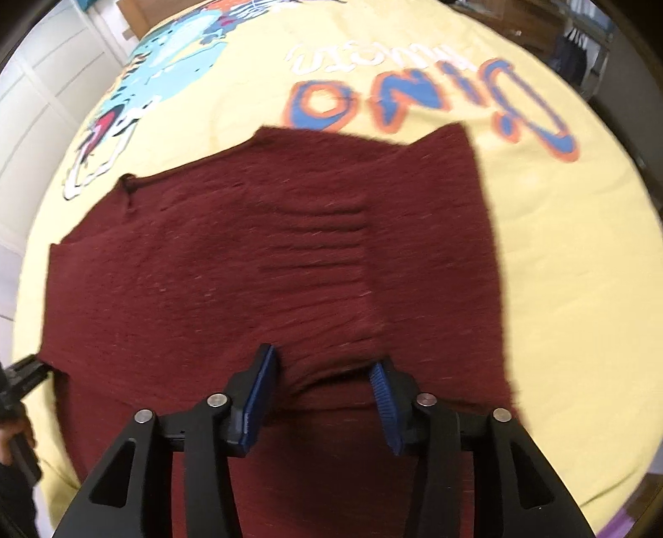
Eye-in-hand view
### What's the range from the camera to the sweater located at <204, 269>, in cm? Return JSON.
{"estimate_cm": 15.1}

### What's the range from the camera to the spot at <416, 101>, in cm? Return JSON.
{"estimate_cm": 21.0}

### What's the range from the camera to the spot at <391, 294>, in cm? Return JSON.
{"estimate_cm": 13.9}

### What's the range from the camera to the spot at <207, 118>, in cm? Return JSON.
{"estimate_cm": 25.3}

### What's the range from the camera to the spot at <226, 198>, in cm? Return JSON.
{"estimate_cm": 16.6}

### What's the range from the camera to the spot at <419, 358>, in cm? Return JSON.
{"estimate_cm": 12.7}

